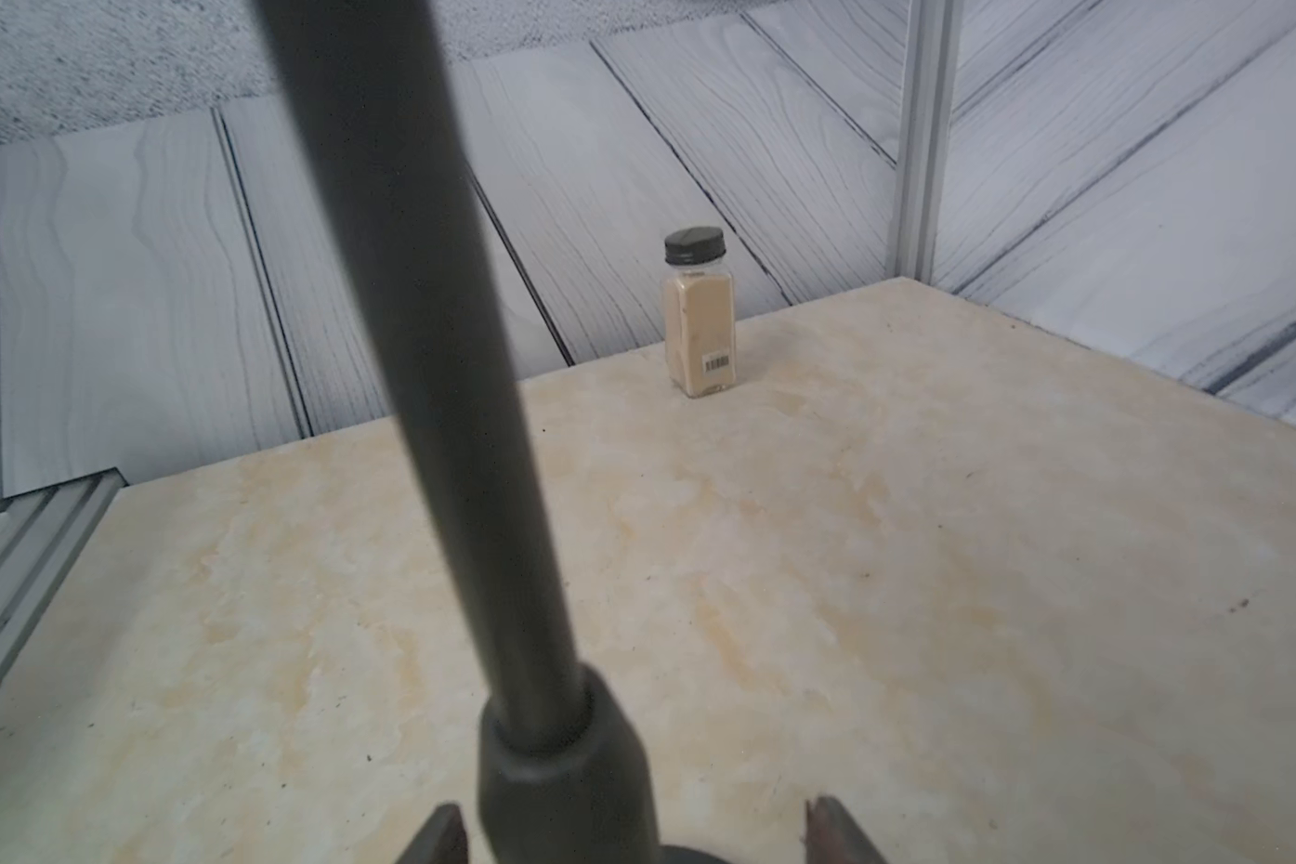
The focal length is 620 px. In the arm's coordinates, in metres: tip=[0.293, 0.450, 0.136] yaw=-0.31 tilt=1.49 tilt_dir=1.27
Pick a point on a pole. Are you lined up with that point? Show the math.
Pole: pixel (434, 345)
Where the gripper would land, going straight down: (643, 813)
Error right in the picture ≈ -0.009 m
Error up in the picture ≈ -0.009 m (as if seen from straight overhead; perspective puts the point's pixel above the landing spot)
Picture right, in the arm's axes = (cos(yaw), sin(yaw)) = (cos(-0.31), sin(-0.31)) = (0.952, -0.305)
Picture up, in the arm's axes = (-sin(yaw), cos(yaw)) = (0.305, 0.952)
Move = error right × picture right + error up × picture up = -0.009 × (0.952, -0.305) + (-0.009) × (0.305, 0.952) = (-0.011, -0.006) m
Target = tip + move = (0.293, 0.450) + (-0.011, -0.006) = (0.282, 0.444) m
Length of the move = √((-0.011)² + (-0.006)²) = 0.013 m
Lined up (within 0.02 m)? 0.013 < 0.02, so yes
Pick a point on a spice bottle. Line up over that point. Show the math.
Spice bottle: pixel (697, 317)
Where the gripper would land, going straight down: (643, 813)
Error right in the picture ≈ 0.031 m
Error up in the picture ≈ 0.370 m
Picture right, in the arm's axes = (cos(yaw), sin(yaw)) = (cos(-0.31), sin(-0.31)) = (0.952, -0.305)
Picture up, in the arm's axes = (-sin(yaw), cos(yaw)) = (0.305, 0.952)
Move = error right × picture right + error up × picture up = 0.031 × (0.952, -0.305) + 0.370 × (0.305, 0.952) = (0.142, 0.343) m
Target = tip + move = (0.293, 0.450) + (0.142, 0.343) = (0.435, 0.793) m
Length of the move = √(0.142² + 0.343²) = 0.371 m
Lined up to begin with (within 0.02 m)? 0.371 ≥ 0.02, so no
